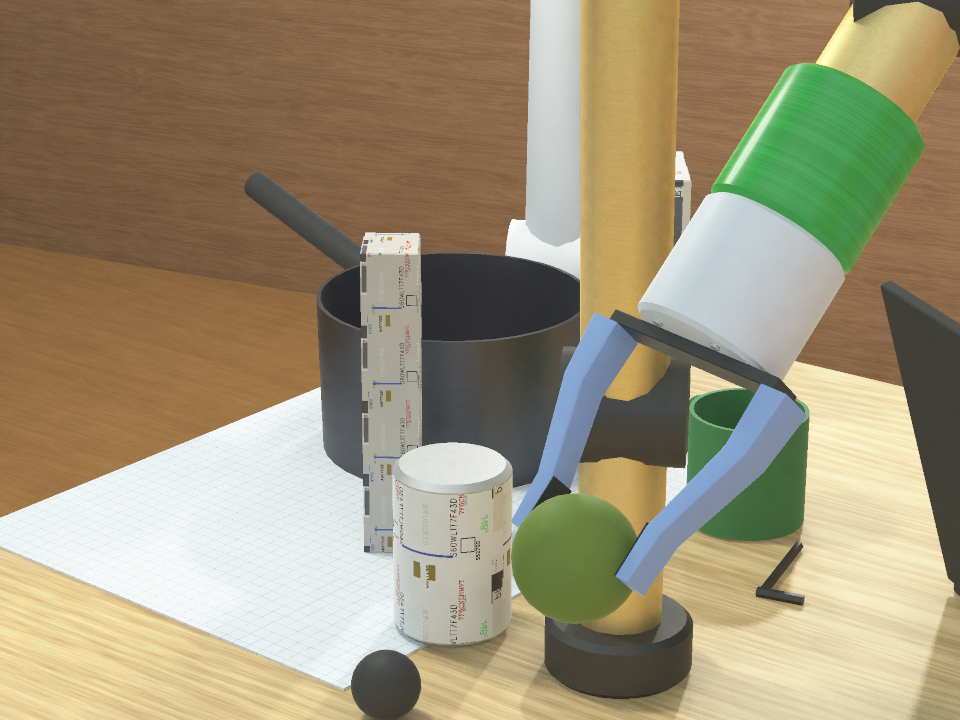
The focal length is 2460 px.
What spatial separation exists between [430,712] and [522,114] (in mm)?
2811

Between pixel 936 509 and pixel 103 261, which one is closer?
pixel 936 509

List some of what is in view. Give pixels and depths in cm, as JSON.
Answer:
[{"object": "can", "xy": [452, 544], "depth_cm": 148.9}]

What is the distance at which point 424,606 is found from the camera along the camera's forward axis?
1.508 meters

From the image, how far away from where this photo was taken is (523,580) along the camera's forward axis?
1059 millimetres

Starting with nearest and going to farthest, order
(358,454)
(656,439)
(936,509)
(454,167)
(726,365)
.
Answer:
(726,365)
(656,439)
(936,509)
(358,454)
(454,167)

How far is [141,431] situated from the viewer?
387.0 cm

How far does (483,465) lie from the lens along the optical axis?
59.34 inches

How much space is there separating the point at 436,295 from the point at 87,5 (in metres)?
2.762

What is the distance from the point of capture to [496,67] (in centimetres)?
417.7

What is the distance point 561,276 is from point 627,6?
22.81 inches

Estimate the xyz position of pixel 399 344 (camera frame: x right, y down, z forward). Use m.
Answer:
(-0.052, -0.010, 1.593)

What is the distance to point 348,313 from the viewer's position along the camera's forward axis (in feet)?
6.073

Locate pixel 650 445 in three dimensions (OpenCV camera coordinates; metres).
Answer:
(0.098, 0.049, 1.412)

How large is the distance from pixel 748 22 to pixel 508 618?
2555 mm

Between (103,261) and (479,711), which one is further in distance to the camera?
(103,261)

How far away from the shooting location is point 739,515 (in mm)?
1661

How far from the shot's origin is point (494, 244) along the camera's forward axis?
168.87 inches
